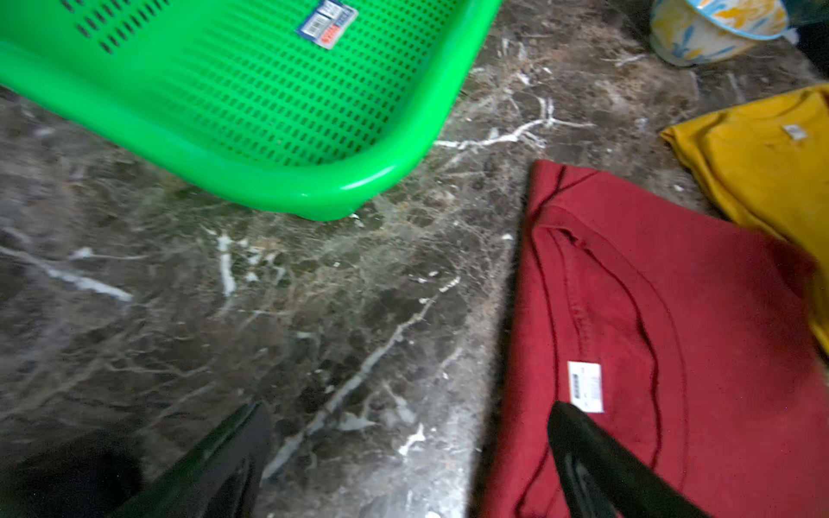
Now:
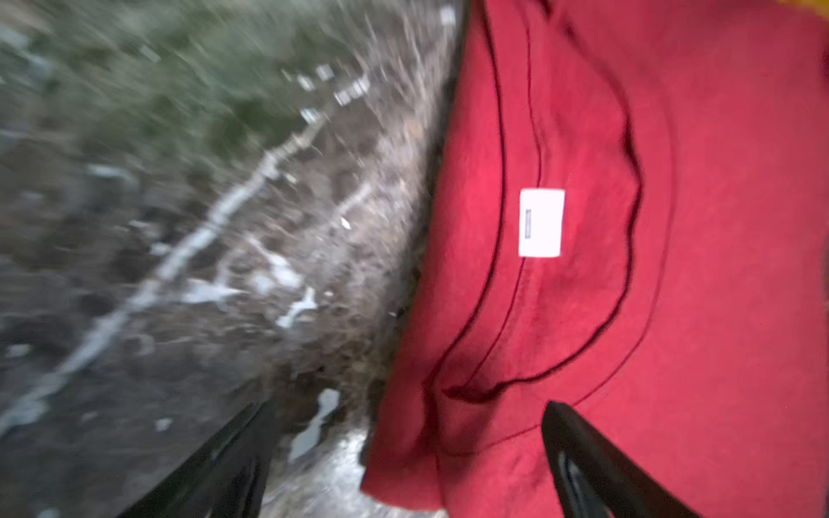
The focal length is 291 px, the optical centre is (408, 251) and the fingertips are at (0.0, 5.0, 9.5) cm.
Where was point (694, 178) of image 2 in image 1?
[697, 354]
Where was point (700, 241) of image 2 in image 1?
[713, 407]
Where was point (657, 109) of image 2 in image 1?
[659, 305]
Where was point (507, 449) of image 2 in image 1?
out of view
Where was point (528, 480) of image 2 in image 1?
out of view
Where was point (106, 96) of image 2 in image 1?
[309, 289]
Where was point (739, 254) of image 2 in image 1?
[747, 420]
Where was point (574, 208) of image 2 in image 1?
[609, 376]
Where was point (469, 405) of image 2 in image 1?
out of view
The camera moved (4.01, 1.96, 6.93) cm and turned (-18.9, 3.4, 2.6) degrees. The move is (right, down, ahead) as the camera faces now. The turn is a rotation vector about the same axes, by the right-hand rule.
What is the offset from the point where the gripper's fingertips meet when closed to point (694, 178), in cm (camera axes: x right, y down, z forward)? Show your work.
In image 1: (697, 354)
Lens distortion: small, but non-square pixels can throw off triangulation
Estimated depth ≈ 12.6 cm
Right of the camera ≈ 12.4 cm
Down from the camera ≈ -3.0 cm
From the fingertips = (right, down, depth) − fingertips = (12.4, -3.0, 12.6) − (0.0, 5.0, 9.5) = (12.4, -8.0, 3.1) cm
Between the fingers? no
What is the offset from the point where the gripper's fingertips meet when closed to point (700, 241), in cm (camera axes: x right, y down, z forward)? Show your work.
In image 1: (713, 407)
Lens distortion: small
With the camera's turn undone = (713, 407) rotated by (18.9, -3.4, -2.6) degrees = (656, 283)
Shift in x = 656 − 700 = -44 px
Pixels from centre = 656 − 408 = 248 px
Depth = (focal length × move right − pixels from centre × move ahead) ÷ shift = (291 × 4.01 − 248 × 6.93) ÷ (-44) = (1166.91 − 1718.64) ÷ (-44) = -551.73 ÷ (-44) = 12.5 cm
Right of the camera = (x − centre x) × depth ÷ focal length = (700 − 408) × 12.5 ÷ 291 = 12.5 cm
Down from the camera = (y − centre y) × depth ÷ focal length = (241 − 251) × 12.5 ÷ 291 = -0.4 cm
From the fingertips = (right, down, depth) − fingertips = (12.5, -0.4, 12.5) − (0.0, 5.0, 9.5) = (12.5, -5.4, 3.0) cm
Between the fingers? no
